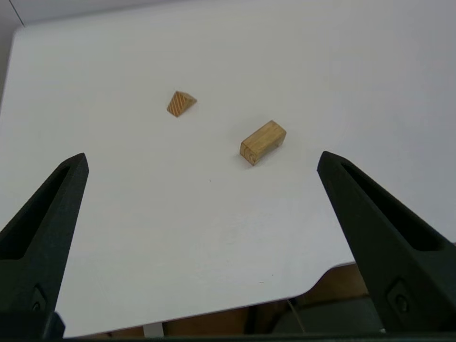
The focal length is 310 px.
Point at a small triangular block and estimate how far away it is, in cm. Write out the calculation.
Pixel: (181, 101)
Edge pixels: (173, 114), (187, 94)
Span in pixels = sqrt((187 - 173)^2 + (114 - 94)^2) = 24 px
True span: about 3.9 cm
Distance from the camera = focal length * true span / span in pixels = 310 * 3.9 / 24 = 50.4 cm
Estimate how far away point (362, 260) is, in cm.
9.4
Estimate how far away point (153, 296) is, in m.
0.354
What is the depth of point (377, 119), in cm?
46.1
